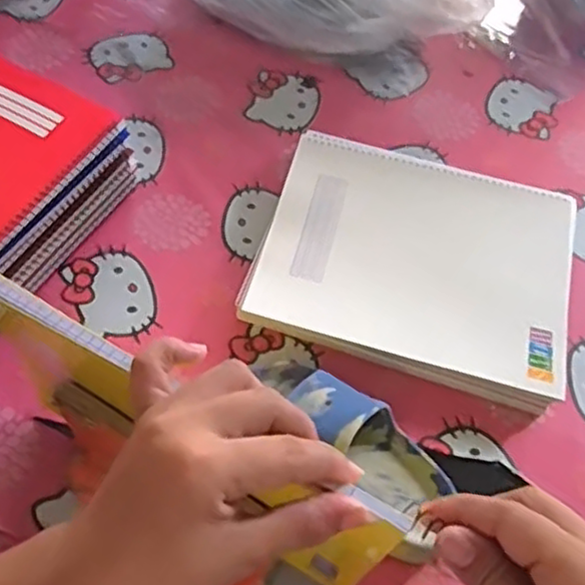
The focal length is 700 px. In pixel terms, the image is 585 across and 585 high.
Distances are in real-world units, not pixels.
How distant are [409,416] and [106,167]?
314 mm

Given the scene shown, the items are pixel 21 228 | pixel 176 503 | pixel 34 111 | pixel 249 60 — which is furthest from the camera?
pixel 249 60

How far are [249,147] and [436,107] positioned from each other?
202 millimetres

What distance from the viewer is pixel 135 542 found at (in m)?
0.26

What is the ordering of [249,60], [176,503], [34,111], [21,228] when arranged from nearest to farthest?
[176,503], [21,228], [34,111], [249,60]

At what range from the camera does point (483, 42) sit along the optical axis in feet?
2.54

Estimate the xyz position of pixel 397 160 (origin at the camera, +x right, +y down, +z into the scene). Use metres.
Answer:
(0.096, -0.122, 0.637)

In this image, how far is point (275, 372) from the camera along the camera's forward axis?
533mm

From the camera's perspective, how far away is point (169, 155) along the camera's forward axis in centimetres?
64.9

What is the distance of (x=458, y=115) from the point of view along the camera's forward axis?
2.324ft

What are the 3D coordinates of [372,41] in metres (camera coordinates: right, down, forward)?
(0.082, -0.257, 0.701)

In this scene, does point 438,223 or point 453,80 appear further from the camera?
point 453,80

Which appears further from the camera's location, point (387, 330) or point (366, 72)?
point (366, 72)

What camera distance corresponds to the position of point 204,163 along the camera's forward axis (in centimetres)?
64.6

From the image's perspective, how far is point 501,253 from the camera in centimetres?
59.3

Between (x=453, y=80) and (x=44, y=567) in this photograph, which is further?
(x=453, y=80)

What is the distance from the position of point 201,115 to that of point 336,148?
5.62 inches

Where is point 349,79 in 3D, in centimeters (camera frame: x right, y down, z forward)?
(6.0, -22.4, 72.3)

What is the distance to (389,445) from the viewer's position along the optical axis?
1.697ft

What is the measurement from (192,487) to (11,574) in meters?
0.09

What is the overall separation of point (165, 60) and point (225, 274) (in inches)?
10.71

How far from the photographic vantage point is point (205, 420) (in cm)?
28.1

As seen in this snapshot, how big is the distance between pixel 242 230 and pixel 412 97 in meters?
0.25
